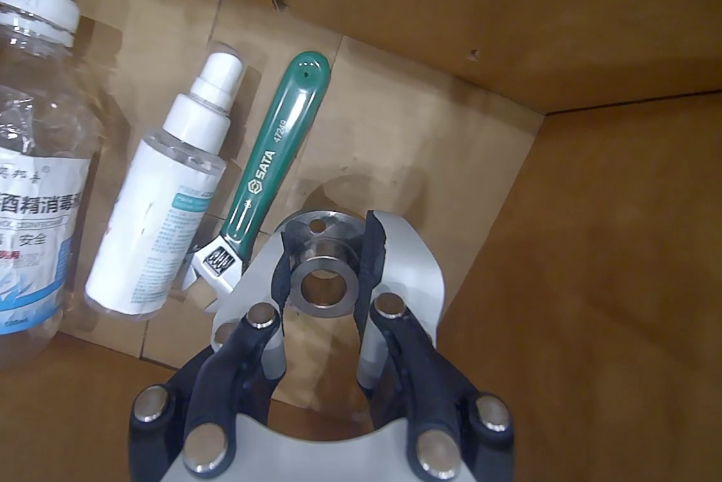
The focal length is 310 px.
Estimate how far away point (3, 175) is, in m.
0.117
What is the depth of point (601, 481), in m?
0.071
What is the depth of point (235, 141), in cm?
16.2
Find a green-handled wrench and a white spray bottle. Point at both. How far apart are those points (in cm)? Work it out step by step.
Green-handled wrench: at (276, 150), depth ≈ 15.5 cm
White spray bottle: at (162, 208), depth ≈ 13.6 cm
Offset in the image plane ≈ 5.7 cm
Depth offset = 15.5 - 13.6 = 1.9 cm
Straight-line distance = √(offset in the image plane² + depth offset²) = √(5.7² + 1.9²) = 6.0 cm
